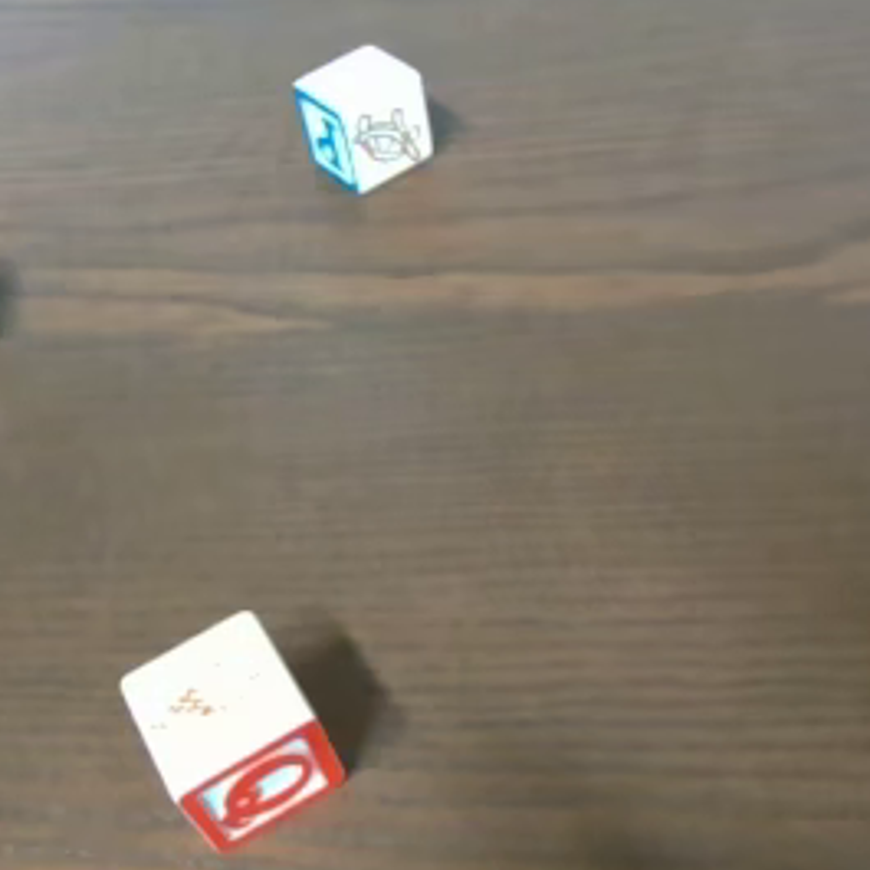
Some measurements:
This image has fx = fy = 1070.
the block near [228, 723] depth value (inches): 7.9
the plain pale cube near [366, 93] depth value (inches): 12.7
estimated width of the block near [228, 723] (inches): 1.2
